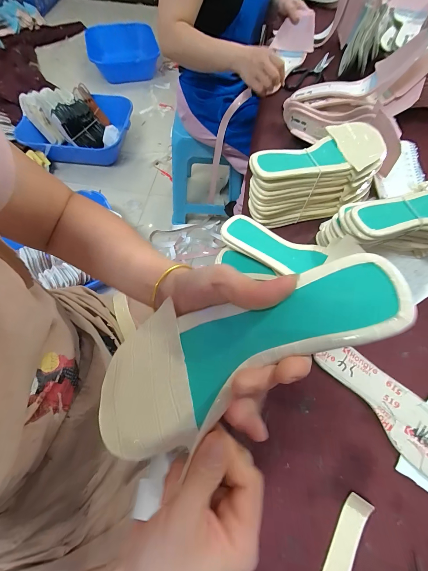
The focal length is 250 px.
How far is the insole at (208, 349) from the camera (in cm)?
17.8
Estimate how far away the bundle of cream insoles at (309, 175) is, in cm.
44.0
